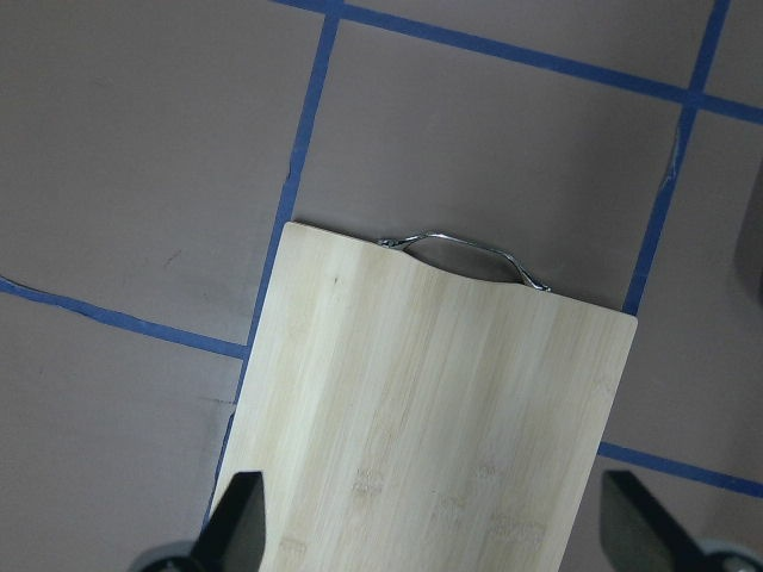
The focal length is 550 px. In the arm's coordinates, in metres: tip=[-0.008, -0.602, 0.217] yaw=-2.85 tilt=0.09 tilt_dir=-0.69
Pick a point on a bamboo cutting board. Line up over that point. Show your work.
Bamboo cutting board: pixel (422, 411)
Going straight down, the gripper lands at: (421, 361)
Error right in the image ≈ -0.001 m
Error up in the image ≈ -0.033 m
Image right, in the arm's axes = (cos(yaw), sin(yaw)) = (cos(-2.85), sin(-2.85)) = (-0.958, -0.287)
Image up, in the arm's axes = (-sin(yaw), cos(yaw)) = (0.287, -0.958)
Move = error right × image right + error up × image up = -0.001 × (-0.958, -0.287) + (-0.033) × (0.287, -0.958) = (-0.009, 0.032) m
New position = tip + move = (-0.008, -0.602) + (-0.009, 0.032) = (-0.017, -0.570) m
Distance to move = √((-0.009)² + 0.032²) = 0.033 m
Lined up before moving (within 0.02 m)? 0.033 ≥ 0.02, so no
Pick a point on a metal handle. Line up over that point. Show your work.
Metal handle: pixel (390, 243)
Going straight down, the gripper lands at: (421, 361)
Error right in the image ≈ -0.019 m
Error up in the image ≈ 0.079 m
Image right, in the arm's axes = (cos(yaw), sin(yaw)) = (cos(-2.85), sin(-2.85)) = (-0.958, -0.287)
Image up, in the arm's axes = (-sin(yaw), cos(yaw)) = (0.287, -0.958)
Move = error right × image right + error up × image up = -0.019 × (-0.958, -0.287) + 0.079 × (0.287, -0.958) = (0.041, -0.070) m
New position = tip + move = (-0.008, -0.602) + (0.041, -0.070) = (0.033, -0.672) m
Distance to move = √(0.041² + (-0.070)²) = 0.081 m
Lined up before moving (within 0.02 m)? 0.081 ≥ 0.02, so no
